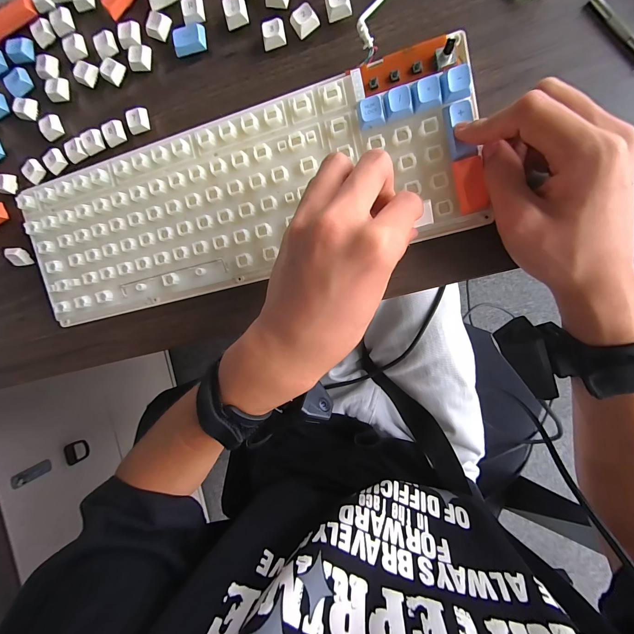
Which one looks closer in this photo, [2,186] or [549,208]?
[549,208]

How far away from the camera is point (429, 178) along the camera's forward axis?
21.0 centimetres

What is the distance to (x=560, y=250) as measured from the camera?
0.173m

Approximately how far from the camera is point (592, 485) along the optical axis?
9.60 inches

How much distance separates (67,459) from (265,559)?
684 millimetres

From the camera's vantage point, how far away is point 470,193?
19.8 cm

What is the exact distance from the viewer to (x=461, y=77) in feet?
0.623

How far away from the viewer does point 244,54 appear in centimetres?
24.8

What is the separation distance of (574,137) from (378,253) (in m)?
0.119

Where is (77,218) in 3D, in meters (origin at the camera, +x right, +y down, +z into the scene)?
(-0.214, -0.088, 0.258)

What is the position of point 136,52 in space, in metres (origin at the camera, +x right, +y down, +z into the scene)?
(-0.156, -0.229, 0.252)

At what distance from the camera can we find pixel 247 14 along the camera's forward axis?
0.239 metres

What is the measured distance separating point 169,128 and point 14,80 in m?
0.155

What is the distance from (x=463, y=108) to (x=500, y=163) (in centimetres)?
4.8

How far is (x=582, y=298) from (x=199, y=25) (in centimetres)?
35.5

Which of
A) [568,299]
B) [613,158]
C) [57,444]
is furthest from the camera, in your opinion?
[57,444]

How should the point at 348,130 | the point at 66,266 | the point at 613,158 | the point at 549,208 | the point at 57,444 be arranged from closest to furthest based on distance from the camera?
the point at 613,158
the point at 549,208
the point at 348,130
the point at 66,266
the point at 57,444

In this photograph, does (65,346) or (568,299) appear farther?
(65,346)

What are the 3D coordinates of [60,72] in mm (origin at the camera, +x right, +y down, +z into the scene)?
(-241, -230, 273)

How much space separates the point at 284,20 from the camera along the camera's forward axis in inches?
9.25

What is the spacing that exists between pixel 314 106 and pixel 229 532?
0.357 meters

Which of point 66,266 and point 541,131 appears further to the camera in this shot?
point 66,266

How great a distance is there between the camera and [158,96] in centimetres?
26.8
